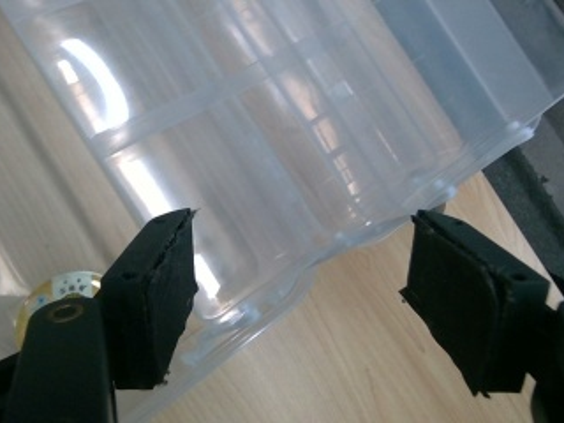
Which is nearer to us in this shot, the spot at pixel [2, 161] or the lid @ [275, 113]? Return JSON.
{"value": "spot at pixel [2, 161]"}

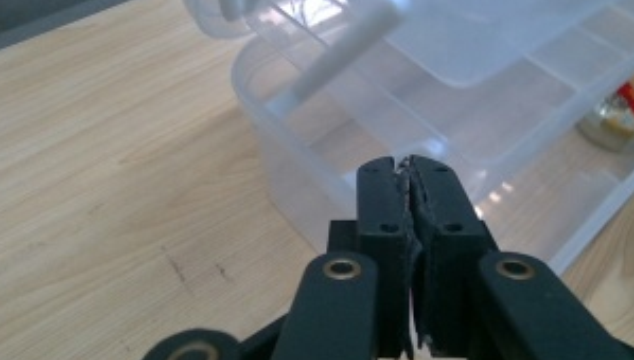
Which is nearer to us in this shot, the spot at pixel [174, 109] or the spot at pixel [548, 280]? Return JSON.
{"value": "spot at pixel [548, 280]"}

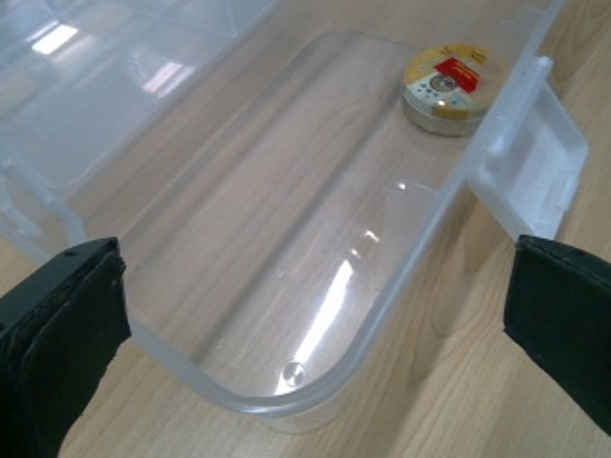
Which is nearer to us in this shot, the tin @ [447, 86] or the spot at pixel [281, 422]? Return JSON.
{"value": "spot at pixel [281, 422]"}

